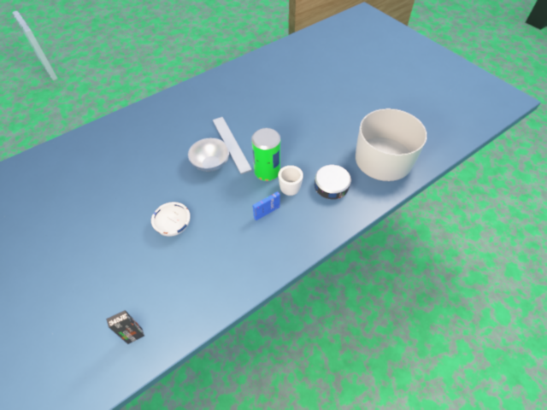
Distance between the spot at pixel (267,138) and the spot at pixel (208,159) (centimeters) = 19.9
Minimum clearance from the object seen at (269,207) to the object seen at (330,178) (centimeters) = 9.9
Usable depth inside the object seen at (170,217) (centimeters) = 2.8
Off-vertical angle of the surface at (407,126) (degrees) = 2
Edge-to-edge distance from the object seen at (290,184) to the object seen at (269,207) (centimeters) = 3.3
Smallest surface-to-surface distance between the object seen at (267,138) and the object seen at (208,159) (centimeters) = 6.5
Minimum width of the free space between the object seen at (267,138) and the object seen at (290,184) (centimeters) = 1.5
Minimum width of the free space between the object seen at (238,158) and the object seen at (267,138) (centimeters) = 0.7
